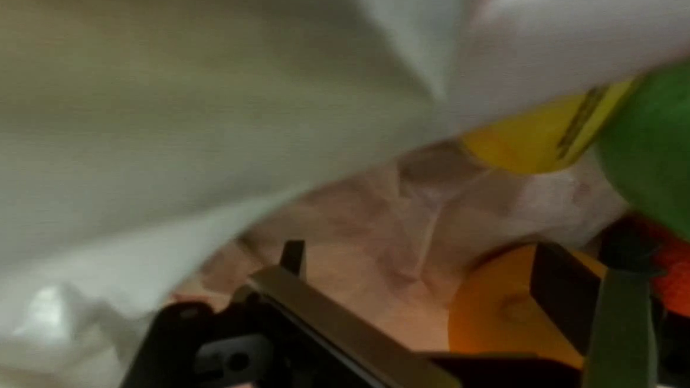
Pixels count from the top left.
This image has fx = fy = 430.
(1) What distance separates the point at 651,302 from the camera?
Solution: ~12 cm
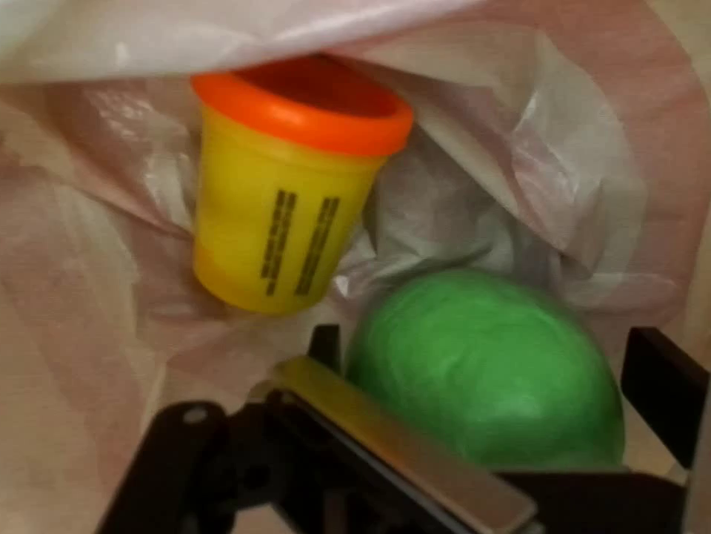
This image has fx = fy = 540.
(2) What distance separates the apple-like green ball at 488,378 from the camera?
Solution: ~12 cm
